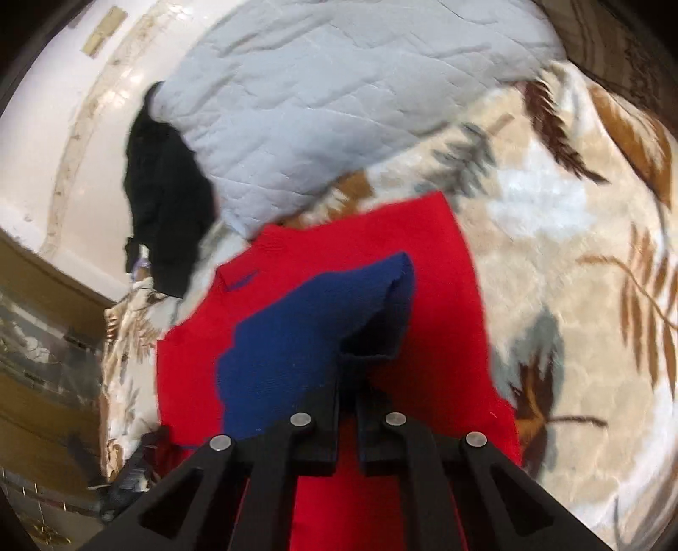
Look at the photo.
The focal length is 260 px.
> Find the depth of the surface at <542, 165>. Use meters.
0.144 meters.
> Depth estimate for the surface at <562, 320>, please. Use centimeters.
11.6 centimeters.
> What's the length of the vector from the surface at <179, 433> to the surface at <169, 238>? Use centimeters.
32.0 centimeters.
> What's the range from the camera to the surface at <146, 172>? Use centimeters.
38.4 centimeters.
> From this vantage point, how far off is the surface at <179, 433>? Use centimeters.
24.7 centimeters.
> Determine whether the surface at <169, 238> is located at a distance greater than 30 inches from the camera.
No.
